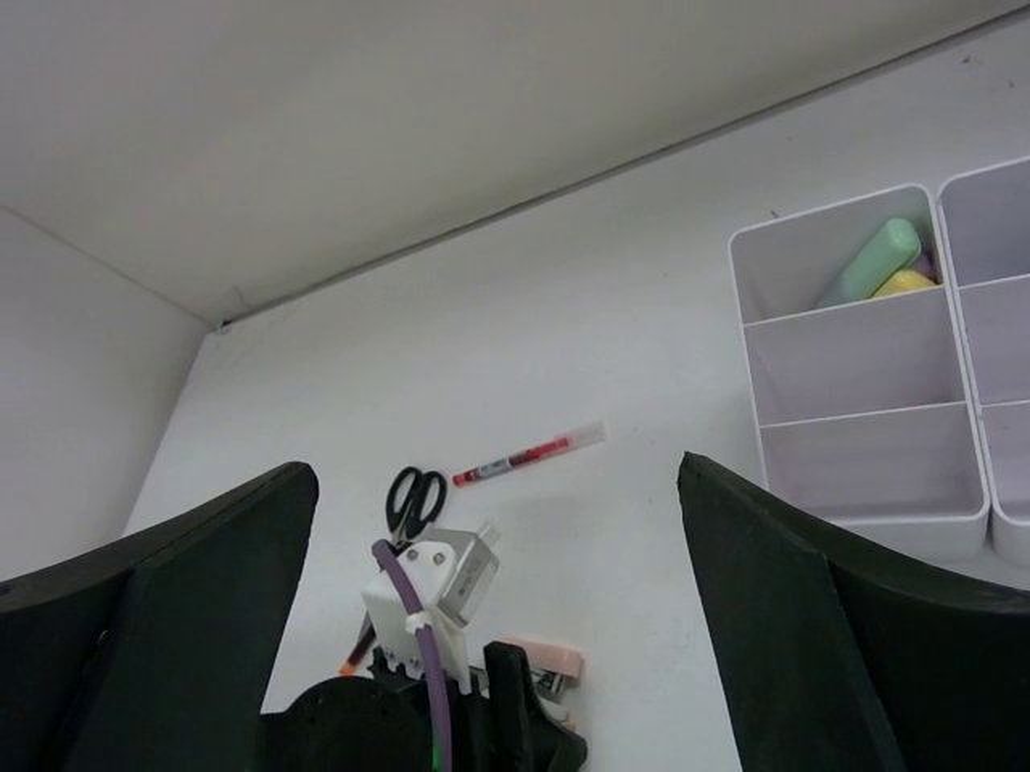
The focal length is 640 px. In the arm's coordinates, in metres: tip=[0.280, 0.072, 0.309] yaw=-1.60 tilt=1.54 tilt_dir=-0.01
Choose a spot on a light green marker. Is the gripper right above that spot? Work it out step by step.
Light green marker: at (868, 262)
Spot straight below the gripper: (792, 698)
Gap right in the picture ≈ 0.110 m
Gap up in the picture ≈ 0.173 m
Picture right, in the arm's axes = (cos(yaw), sin(yaw)) = (cos(-1.60), sin(-1.60)) = (-0.029, -1.000)
Picture up, in the arm's axes = (-sin(yaw), cos(yaw)) = (1.000, -0.029)
Move = gap right × picture right + gap up × picture up = 0.110 × (-0.029, -1.000) + 0.173 × (1.000, -0.029) = (0.170, -0.115) m
New position = tip + move = (0.280, 0.072) + (0.170, -0.115) = (0.450, -0.043) m
Length of the move = √(0.170² + (-0.115)²) = 0.205 m
Lined up (within 0.02 m)? 0.205 ≥ 0.02, so no
